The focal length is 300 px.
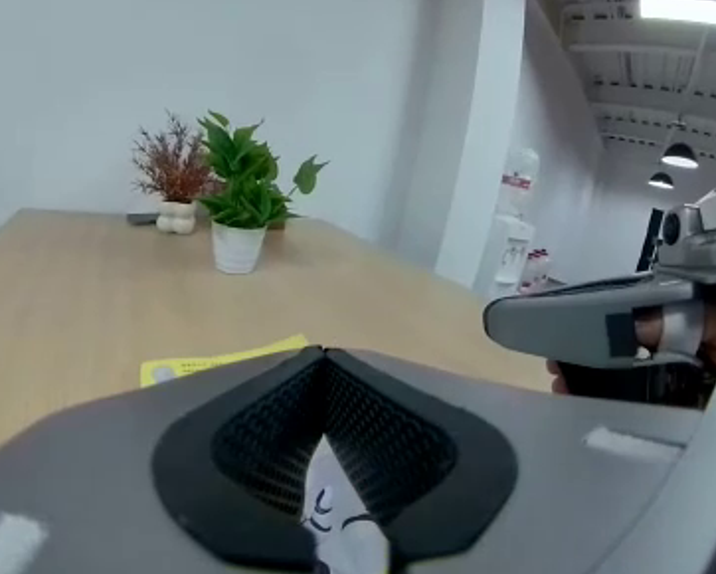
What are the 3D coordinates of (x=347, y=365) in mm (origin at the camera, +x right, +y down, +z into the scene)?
(-3, 27, 105)

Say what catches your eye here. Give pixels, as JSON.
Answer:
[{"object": "book", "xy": [224, 363]}]

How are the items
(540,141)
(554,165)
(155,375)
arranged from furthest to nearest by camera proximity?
(554,165), (540,141), (155,375)

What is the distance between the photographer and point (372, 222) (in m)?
1.364

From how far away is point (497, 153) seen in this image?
1453 mm

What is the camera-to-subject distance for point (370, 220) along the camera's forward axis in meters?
1.347

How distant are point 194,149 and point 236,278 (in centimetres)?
33.3

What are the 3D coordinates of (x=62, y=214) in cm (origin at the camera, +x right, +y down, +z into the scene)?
(-74.2, -13.3, 52.3)

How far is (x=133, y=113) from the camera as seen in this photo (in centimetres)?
56.4

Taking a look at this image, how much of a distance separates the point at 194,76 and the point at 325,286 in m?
0.705

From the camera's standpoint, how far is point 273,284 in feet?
1.793

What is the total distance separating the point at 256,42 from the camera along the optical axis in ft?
2.214

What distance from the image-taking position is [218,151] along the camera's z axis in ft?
1.379

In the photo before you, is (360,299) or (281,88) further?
(281,88)

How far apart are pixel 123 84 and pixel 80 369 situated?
74.4cm

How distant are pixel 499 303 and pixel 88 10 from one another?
101.7cm

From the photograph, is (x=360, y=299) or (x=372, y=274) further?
(x=372, y=274)

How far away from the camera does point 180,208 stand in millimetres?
612
